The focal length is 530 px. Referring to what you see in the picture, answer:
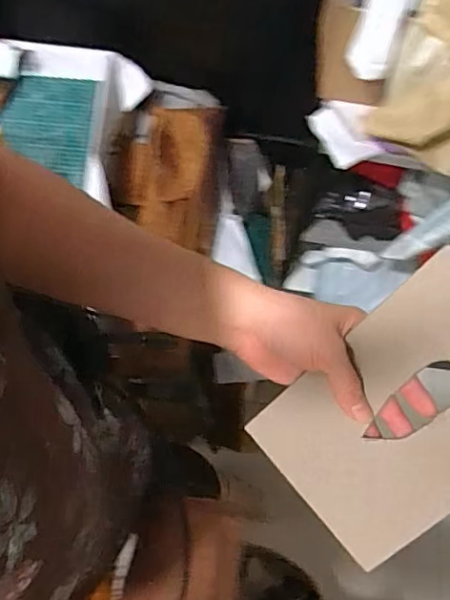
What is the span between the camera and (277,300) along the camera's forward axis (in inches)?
14.66

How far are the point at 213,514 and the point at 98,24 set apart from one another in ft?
3.31

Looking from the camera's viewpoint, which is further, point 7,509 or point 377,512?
point 377,512

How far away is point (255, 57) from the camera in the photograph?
45.44 inches

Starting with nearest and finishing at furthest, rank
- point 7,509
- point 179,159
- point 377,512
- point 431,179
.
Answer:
point 7,509
point 377,512
point 431,179
point 179,159

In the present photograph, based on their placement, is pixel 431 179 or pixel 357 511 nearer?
pixel 357 511

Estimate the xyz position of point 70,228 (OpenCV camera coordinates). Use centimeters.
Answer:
(-10.6, -4.7, 38.0)

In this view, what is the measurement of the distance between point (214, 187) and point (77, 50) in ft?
1.17

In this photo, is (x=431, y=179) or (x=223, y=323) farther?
(x=431, y=179)

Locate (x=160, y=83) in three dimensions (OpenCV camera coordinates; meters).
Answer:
(-0.137, -0.456, 1.236)

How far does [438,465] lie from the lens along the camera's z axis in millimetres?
359

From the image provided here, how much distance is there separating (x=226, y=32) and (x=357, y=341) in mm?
927

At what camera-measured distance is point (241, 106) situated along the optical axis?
124.8cm

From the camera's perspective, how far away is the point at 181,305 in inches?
14.98

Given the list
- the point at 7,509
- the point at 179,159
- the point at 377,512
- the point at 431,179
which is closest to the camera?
the point at 7,509

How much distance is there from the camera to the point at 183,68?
47.42 inches

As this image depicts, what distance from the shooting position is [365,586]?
127.5 cm

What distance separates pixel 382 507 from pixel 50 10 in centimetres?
115.5

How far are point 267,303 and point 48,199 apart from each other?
0.17 meters

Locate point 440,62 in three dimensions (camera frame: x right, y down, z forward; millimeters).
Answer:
(318, -341, 840)

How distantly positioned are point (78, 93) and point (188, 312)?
78.2cm

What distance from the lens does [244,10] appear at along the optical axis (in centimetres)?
107.8

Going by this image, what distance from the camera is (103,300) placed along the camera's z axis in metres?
0.39
